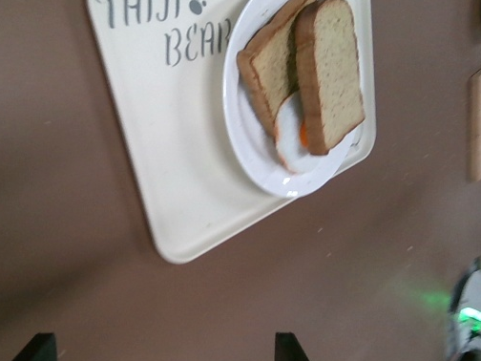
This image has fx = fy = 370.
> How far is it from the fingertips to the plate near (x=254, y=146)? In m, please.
0.261 metres
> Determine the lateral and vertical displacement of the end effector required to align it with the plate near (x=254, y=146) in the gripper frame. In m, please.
right 0.076 metres; up 0.099 metres
